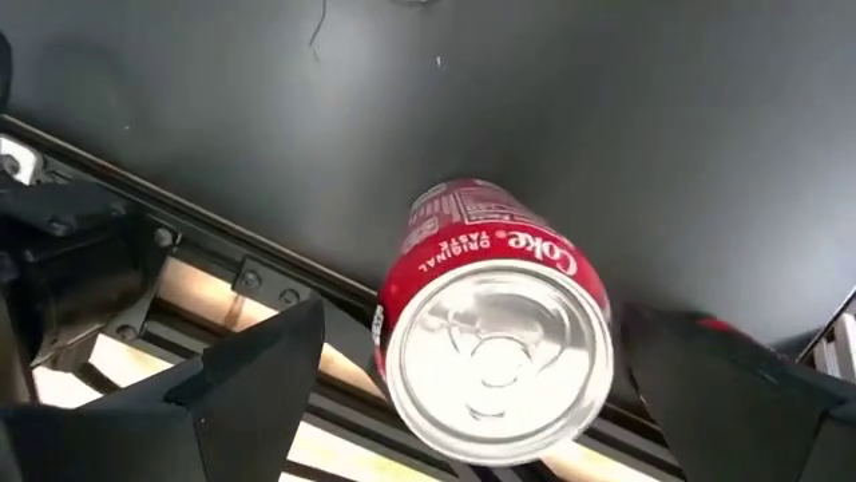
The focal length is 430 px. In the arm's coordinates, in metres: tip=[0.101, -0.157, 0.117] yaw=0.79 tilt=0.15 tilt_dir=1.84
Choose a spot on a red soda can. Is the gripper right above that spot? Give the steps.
Red soda can: pixel (494, 334)
Where the gripper would land: (472, 321)
Gap right in the picture ≈ 0.004 m
Gap up in the picture ≈ 0.000 m
Picture right, in the arm's axes = (cos(yaw), sin(yaw)) = (cos(0.79), sin(0.79)) = (0.704, 0.710)
Picture up, in the arm's axes = (-sin(yaw), cos(yaw)) = (-0.710, 0.704)
Move = gap right · picture right + gap up · picture up = 0.004 · (0.704, 0.710) + 0.000 · (-0.710, 0.704) = (0.003, 0.003) m
Goal = tip + move = (0.101, -0.157) + (0.003, 0.003) = (0.104, -0.154) m
Length of the move = √(0.003² + 0.003²) = 0.004 m
Lined up (within 0.02 m)? 0.004 < 0.02, so yes
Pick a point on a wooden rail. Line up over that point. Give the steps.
Wooden rail: pixel (201, 289)
Where the gripper would land: (472, 321)
Gap right in the picture ≈ -0.123 m
Gap up in the picture ≈ -0.028 m, ignoring height (the point only appears above the landing spot because of the viewpoint)
Picture right, in the arm's axes = (cos(yaw), sin(yaw)) = (cos(0.79), sin(0.79)) = (0.704, 0.710)
Picture up, in the arm's axes = (-sin(yaw), cos(yaw)) = (-0.710, 0.704)
Move = gap right · picture right + gap up · picture up = -0.123 · (0.704, 0.710) + (-0.028) · (-0.710, 0.704) = (-0.067, -0.107) m
Goal = tip + move = (0.101, -0.157) + (-0.067, -0.107) = (0.034, -0.264) m
Length of the move = √((-0.067)² + (-0.107)²) = 0.126 m
Lined up before moving (within 0.02 m)? 0.126 ≥ 0.02, so no
